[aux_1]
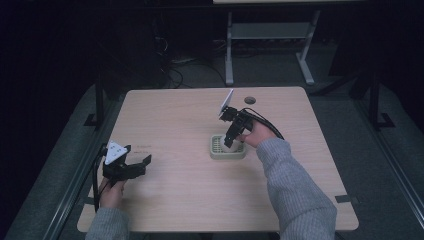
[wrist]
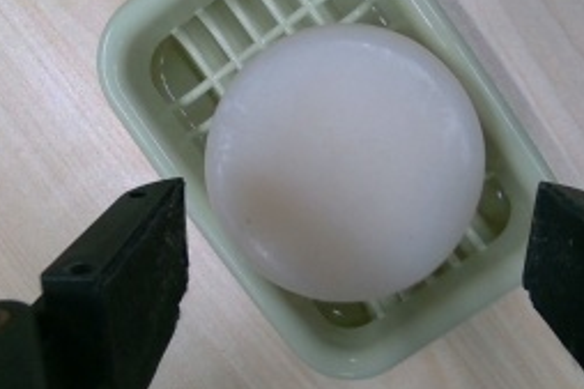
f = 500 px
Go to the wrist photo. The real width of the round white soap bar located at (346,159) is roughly 6.4 cm.
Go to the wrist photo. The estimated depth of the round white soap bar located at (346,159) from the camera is 11.2 cm.
